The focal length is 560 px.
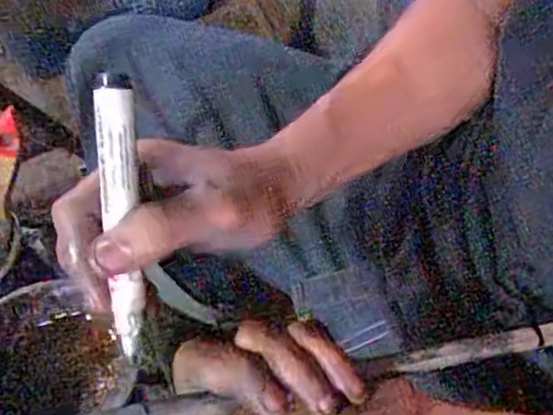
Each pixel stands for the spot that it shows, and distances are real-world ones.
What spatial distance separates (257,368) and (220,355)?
0.056 feet

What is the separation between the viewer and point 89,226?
0.789ft

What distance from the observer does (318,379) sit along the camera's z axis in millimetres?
256

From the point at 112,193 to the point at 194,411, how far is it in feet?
0.33

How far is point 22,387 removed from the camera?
41.1cm

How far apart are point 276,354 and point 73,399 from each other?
236 millimetres

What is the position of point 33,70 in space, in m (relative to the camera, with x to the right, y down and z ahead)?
(-0.567, -0.321, 1.282)

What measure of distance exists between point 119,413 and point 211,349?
4.5 cm

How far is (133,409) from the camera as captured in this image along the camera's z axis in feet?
0.79

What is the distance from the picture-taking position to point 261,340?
256 mm

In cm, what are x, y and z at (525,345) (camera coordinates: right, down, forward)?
(13.0, 7.2, 30.1)

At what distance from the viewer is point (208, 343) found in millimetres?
256

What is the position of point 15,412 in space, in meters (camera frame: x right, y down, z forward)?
(-0.179, 0.140, 0.399)

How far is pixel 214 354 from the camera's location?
25.2 centimetres

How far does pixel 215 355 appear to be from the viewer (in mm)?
252

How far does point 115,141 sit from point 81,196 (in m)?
0.03

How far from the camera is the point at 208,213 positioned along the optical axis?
24.4cm
